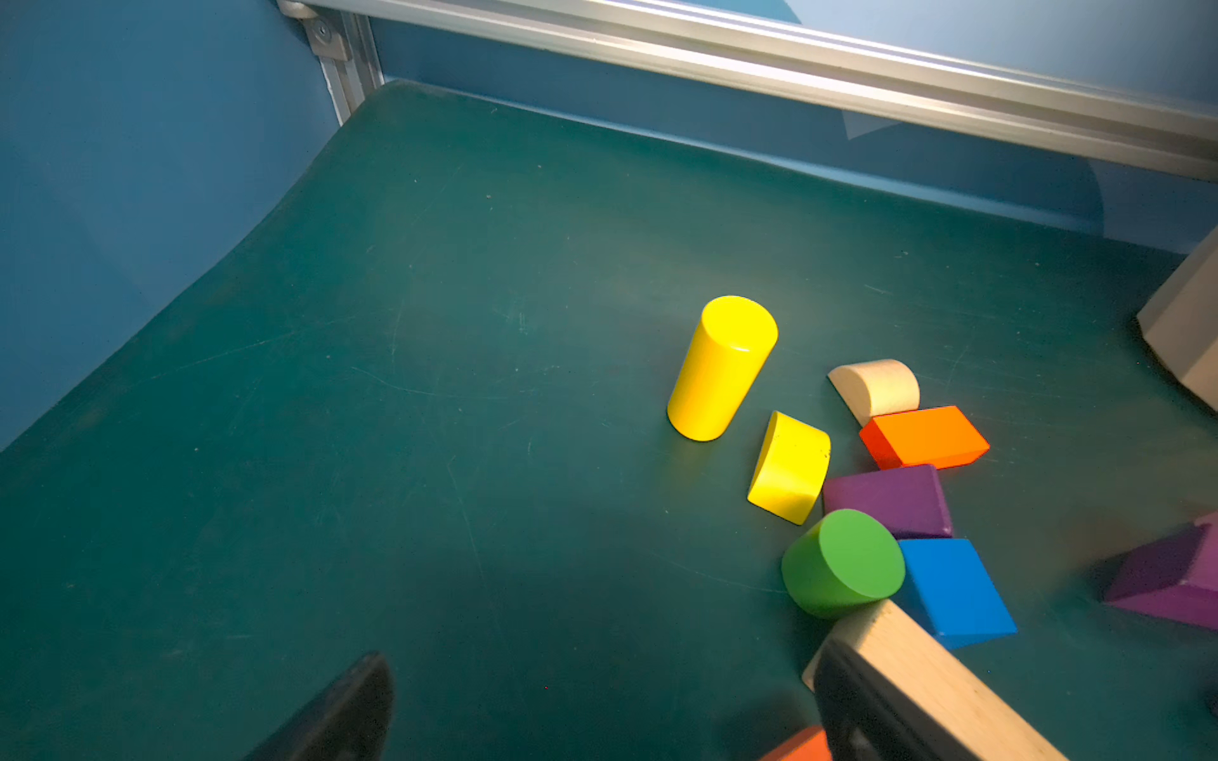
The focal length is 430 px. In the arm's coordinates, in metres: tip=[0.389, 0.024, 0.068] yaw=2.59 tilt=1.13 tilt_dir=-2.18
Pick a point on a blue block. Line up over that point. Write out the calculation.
Blue block: at (949, 598)
Going straight down, the gripper lands at: (579, 692)
Error right in the image ≈ 0.120 m
Error up in the image ≈ 0.023 m
Image right, in the arm's axes = (cos(yaw), sin(yaw)) = (cos(2.59), sin(2.59)) = (-0.852, 0.524)
Image up, in the arm's axes = (-sin(yaw), cos(yaw)) = (-0.524, -0.852)
Move = error right × image right + error up × image up = 0.120 × (-0.852, 0.524) + 0.023 × (-0.524, -0.852) = (-0.114, 0.043) m
Target = tip + move = (0.389, 0.024) + (-0.114, 0.043) = (0.275, 0.067) m
Length of the move = √((-0.114)² + 0.043²) = 0.122 m
Lined up to begin with (within 0.02 m)? 0.122 ≥ 0.02, so no
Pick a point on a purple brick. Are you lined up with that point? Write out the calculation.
Purple brick: at (898, 495)
Going straight down, the gripper lands at: (579, 692)
Error right in the image ≈ 0.124 m
Error up in the image ≈ 0.062 m
Image right, in the arm's axes = (cos(yaw), sin(yaw)) = (cos(2.59), sin(2.59)) = (-0.852, 0.524)
Image up, in the arm's axes = (-sin(yaw), cos(yaw)) = (-0.524, -0.852)
Move = error right × image right + error up × image up = 0.124 × (-0.852, 0.524) + 0.062 × (-0.524, -0.852) = (-0.138, 0.012) m
Target = tip + move = (0.389, 0.024) + (-0.138, 0.012) = (0.251, 0.036) m
Length of the move = √((-0.138)² + 0.012²) = 0.139 m
Lined up (within 0.02 m)? 0.139 ≥ 0.02, so no
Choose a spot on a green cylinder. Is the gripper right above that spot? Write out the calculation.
Green cylinder: at (844, 564)
Going straight down, the gripper lands at: (579, 692)
Error right in the image ≈ 0.086 m
Error up in the image ≈ 0.033 m
Image right, in the arm's axes = (cos(yaw), sin(yaw)) = (cos(2.59), sin(2.59)) = (-0.852, 0.524)
Image up, in the arm's axes = (-sin(yaw), cos(yaw)) = (-0.524, -0.852)
Move = error right × image right + error up × image up = 0.086 × (-0.852, 0.524) + 0.033 × (-0.524, -0.852) = (-0.091, 0.017) m
Target = tip + move = (0.389, 0.024) + (-0.091, 0.017) = (0.298, 0.041) m
Length of the move = √((-0.091)² + 0.017²) = 0.093 m
Lined up (within 0.02 m)? 0.093 ≥ 0.02, so no
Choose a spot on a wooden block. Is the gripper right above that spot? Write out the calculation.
Wooden block: at (923, 437)
Going straight down, the gripper lands at: (579, 692)
Error right in the image ≈ 0.156 m
Error up in the image ≈ 0.095 m
Image right, in the arm's axes = (cos(yaw), sin(yaw)) = (cos(2.59), sin(2.59)) = (-0.852, 0.524)
Image up, in the arm's axes = (-sin(yaw), cos(yaw)) = (-0.524, -0.852)
Move = error right × image right + error up × image up = 0.156 × (-0.852, 0.524) + 0.095 × (-0.524, -0.852) = (-0.183, 0.001) m
Target = tip + move = (0.389, 0.024) + (-0.183, 0.001) = (0.206, 0.025) m
Length of the move = √((-0.183)² + 0.001²) = 0.183 m
Lined up (within 0.02 m)? 0.183 ≥ 0.02, so no
